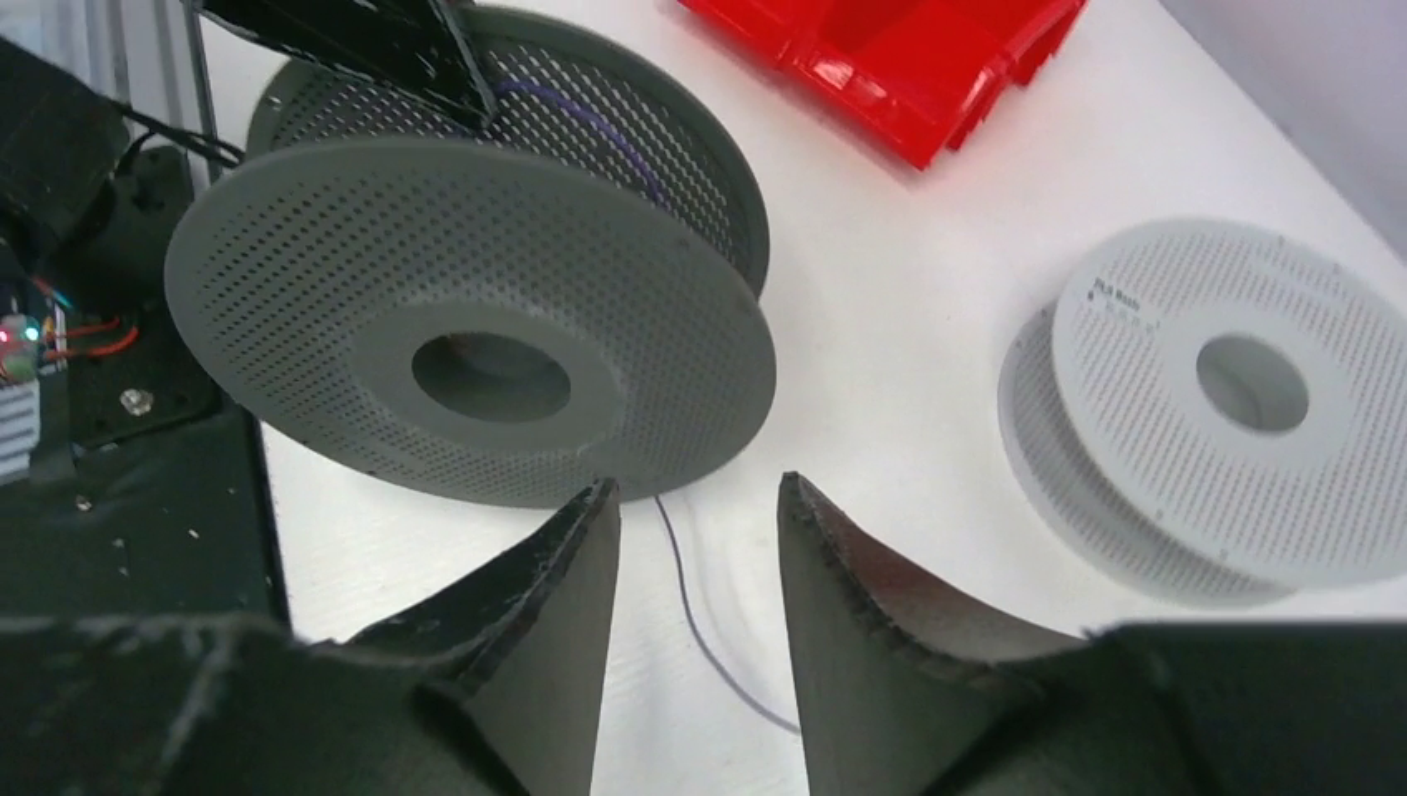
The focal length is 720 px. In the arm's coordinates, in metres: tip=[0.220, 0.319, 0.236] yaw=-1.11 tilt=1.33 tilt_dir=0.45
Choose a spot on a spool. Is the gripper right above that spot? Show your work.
Spool: pixel (467, 294)
Going straight down, the gripper lands at: (687, 638)
Offset right in the picture ≈ -0.066 m
Offset up in the picture ≈ 0.069 m
Picture right, in the arm's axes = (cos(yaw), sin(yaw)) = (cos(-1.11), sin(-1.11)) = (0.445, -0.896)
Picture up, in the arm's axes = (-sin(yaw), cos(yaw)) = (0.896, 0.445)
Move = offset right * picture right + offset up * picture up = -0.066 * (0.445, -0.896) + 0.069 * (0.896, 0.445) = (0.032, 0.090) m
Target = tip + move = (0.220, 0.319) + (0.032, 0.090) = (0.252, 0.409) m
Length of the move = sqrt(0.032^2 + 0.090^2) = 0.096 m
Lined up (within 0.02 m)? 0.096 >= 0.02, so no
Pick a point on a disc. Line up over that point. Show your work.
Disc: pixel (1228, 349)
Going straight down, the gripper lands at: (687, 638)
Offset right in the picture ≈ 0.273 m
Offset up in the picture ≈ 0.134 m
Picture right, in the arm's axes = (cos(yaw), sin(yaw)) = (cos(-1.11), sin(-1.11)) = (0.445, -0.896)
Picture up, in the arm's axes = (-sin(yaw), cos(yaw)) = (0.896, 0.445)
Move = offset right * picture right + offset up * picture up = 0.273 * (0.445, -0.896) + 0.134 * (0.896, 0.445) = (0.242, -0.185) m
Target = tip + move = (0.220, 0.319) + (0.242, -0.185) = (0.462, 0.134) m
Length of the move = sqrt(0.242^2 + (-0.185)^2) = 0.305 m
Lined up already (within 0.02 m)? 0.305 >= 0.02, so no
